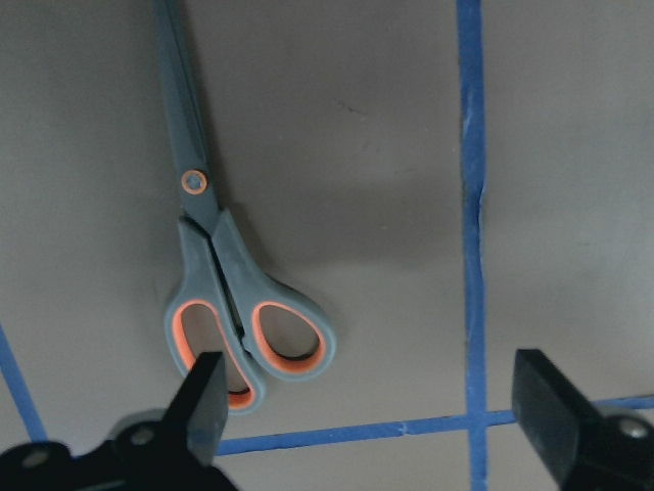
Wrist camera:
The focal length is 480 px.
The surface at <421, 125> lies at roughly nine inches from the camera.
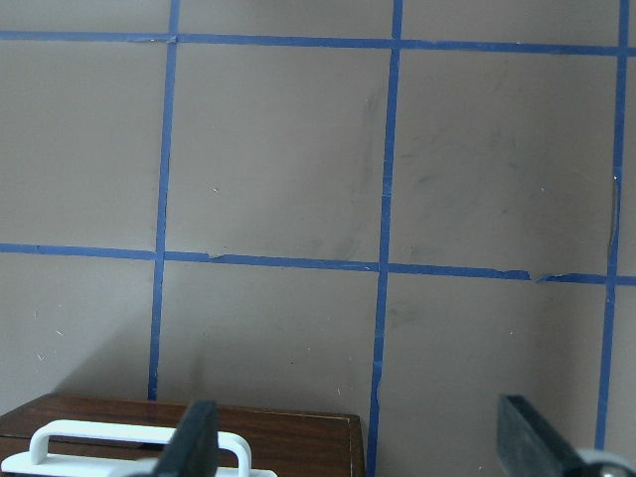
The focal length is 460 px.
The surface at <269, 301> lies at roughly twenty inches from the camera.
